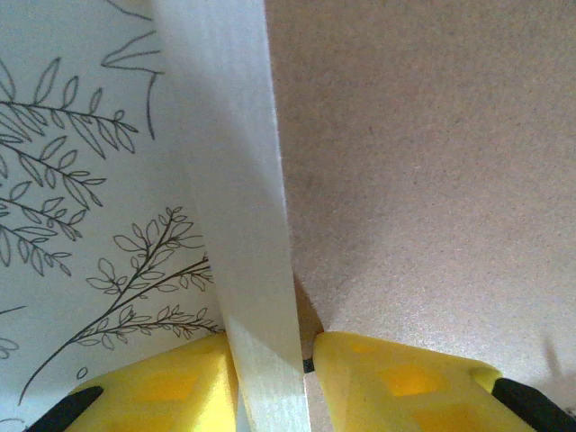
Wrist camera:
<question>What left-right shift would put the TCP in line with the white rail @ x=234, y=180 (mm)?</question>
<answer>From here, 13 mm to the left.</answer>
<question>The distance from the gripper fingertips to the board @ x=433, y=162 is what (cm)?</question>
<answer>About 5.8 cm straight-line.</answer>
